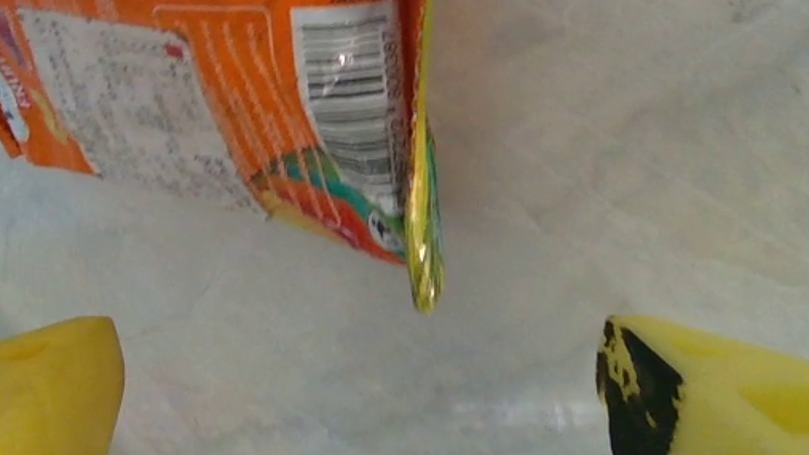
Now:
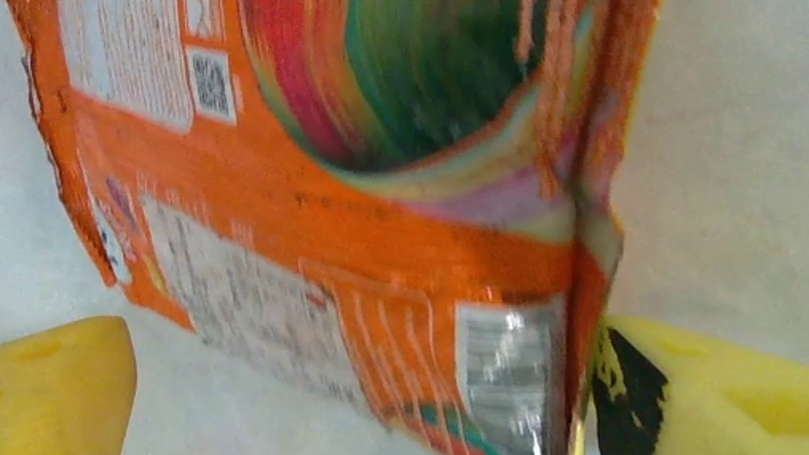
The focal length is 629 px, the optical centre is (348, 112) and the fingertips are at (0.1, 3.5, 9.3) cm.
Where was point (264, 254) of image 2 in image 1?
[125, 19]
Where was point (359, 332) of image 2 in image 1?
[214, 74]
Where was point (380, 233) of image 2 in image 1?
out of view
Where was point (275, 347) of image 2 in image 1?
[151, 136]
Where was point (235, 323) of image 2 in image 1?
[115, 124]
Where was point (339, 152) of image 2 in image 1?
out of view
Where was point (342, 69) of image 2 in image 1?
out of view
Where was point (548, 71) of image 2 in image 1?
out of view
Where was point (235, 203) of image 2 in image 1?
out of view
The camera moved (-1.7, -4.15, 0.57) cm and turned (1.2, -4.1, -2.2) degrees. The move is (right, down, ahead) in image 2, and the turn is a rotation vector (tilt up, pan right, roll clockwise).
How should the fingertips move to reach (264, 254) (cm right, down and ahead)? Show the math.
Match in image 1: (125, 19)
Lens distortion: small
Without the rotation = (125, 19) rotated by (-1.2, 4.1, 2.2) degrees = (178, 27)
Parallax in y = 27 - 254 = -227 px
Pixels from centre = 27 - 112 = -85 px
Depth = (focal length * move down - pixels from centre * move ahead) / parallax = (629 * (-4.15) - (-85) * 0.57) / (-227) = (-2610.35 - (-48.45)) / (-227) = -2561.9 / (-227) = 11.3 cm
Right of the camera = (x - centre x) * depth / focal length = (264 - 348) * 11.3 / 629 = -1.5 cm
Down from the camera = (y - centre y) * depth / focal length = (254 - 112) * 11.3 / 629 = 2.6 cm
From the fingertips = (right, down, depth) - fingertips = (-1.5, 2.6, 11.3) - (0.1, 3.5, 9.3) = (-1.6, -0.9, 2.0) cm
Between the fingers? no
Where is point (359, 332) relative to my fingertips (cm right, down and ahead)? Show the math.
Match in image 1: (214, 74)
Lens distortion: small
Without the rotation = (214, 74) rotated by (-1.2, 4.1, 2.2) degrees = (262, 83)
Parallax in y = 83 - 332 = -249 px
Pixels from centre = 83 - 112 = -29 px
Depth = (focal length * move down - pixels from centre * move ahead) / parallax = (629 * (-4.15) - (-29) * 0.57) / (-249) = (-2610.35 - (-16.53)) / (-249) = -2593.82 / (-249) = 10.4 cm
Right of the camera = (x - centre x) * depth / focal length = (359 - 348) * 10.4 / 629 = 0.2 cm
Down from the camera = (y - centre y) * depth / focal length = (332 - 112) * 10.4 / 629 = 3.6 cm
From the fingertips = (right, down, depth) - fingertips = (0.2, 3.6, 10.4) - (0.1, 3.5, 9.3) = (0.1, 0.1, 1.1) cm
Between the fingers? maybe
